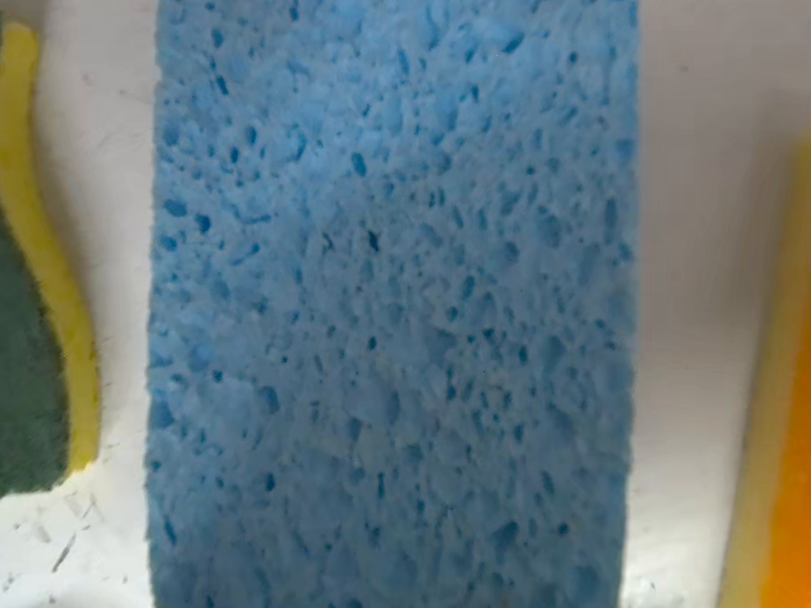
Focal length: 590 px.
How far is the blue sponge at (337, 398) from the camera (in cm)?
8.7
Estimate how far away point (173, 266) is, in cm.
8.9
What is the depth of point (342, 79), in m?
0.090
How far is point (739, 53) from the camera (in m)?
0.142
